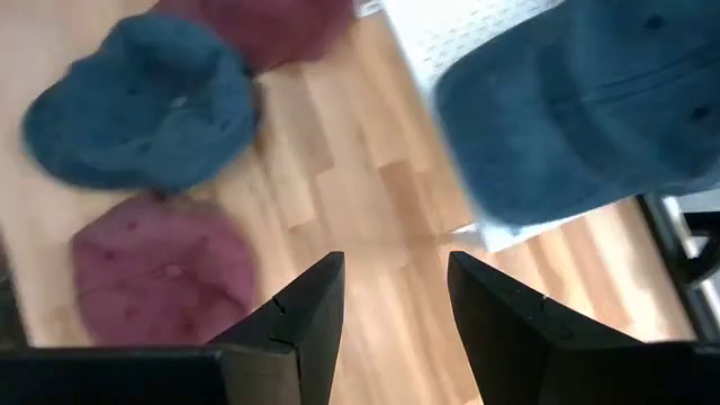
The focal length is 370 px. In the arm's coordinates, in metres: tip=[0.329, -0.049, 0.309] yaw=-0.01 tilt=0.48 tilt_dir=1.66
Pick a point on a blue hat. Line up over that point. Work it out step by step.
Blue hat: at (585, 102)
Going straight down, the gripper lands at: (390, 251)
Error right in the picture ≈ 0.131 m
Error up in the picture ≈ 0.103 m
Picture right, in the arm's axes = (cos(yaw), sin(yaw)) = (cos(-0.01), sin(-0.01)) = (1.000, -0.010)
Picture up, in the arm's axes = (-sin(yaw), cos(yaw)) = (0.010, 1.000)
Move = error right × picture right + error up × picture up = 0.131 × (1.000, -0.010) + 0.103 × (0.010, 1.000) = (0.132, 0.102) m
Target = tip + move = (0.329, -0.049) + (0.132, 0.102) = (0.461, 0.053) m
Length of the move = √(0.132² + 0.102²) = 0.167 m
Already lined up (within 0.02 m)? 0.167 ≥ 0.02, so no
